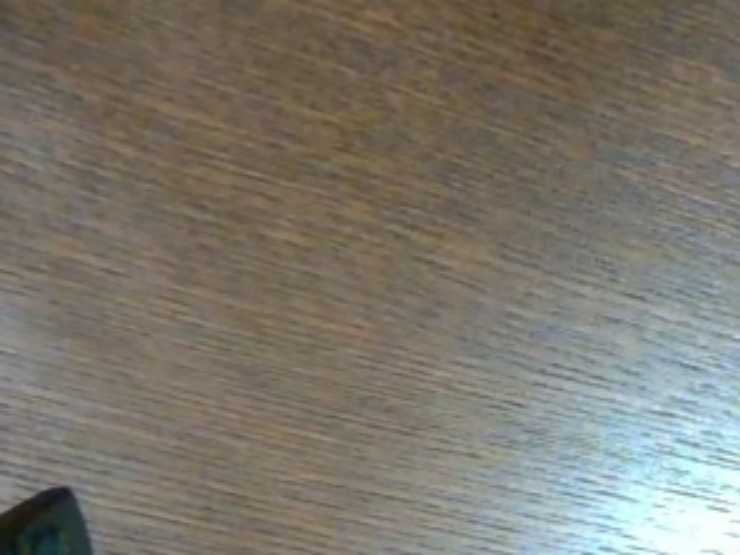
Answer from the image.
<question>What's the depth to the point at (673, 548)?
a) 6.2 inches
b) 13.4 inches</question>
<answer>a)</answer>
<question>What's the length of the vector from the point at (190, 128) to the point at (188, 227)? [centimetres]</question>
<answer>1.7 centimetres</answer>
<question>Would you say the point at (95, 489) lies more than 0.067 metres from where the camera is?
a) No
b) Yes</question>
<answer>b)</answer>
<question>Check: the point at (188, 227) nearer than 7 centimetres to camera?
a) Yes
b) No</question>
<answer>b)</answer>
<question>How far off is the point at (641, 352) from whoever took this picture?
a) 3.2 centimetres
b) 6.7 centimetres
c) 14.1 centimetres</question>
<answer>c)</answer>
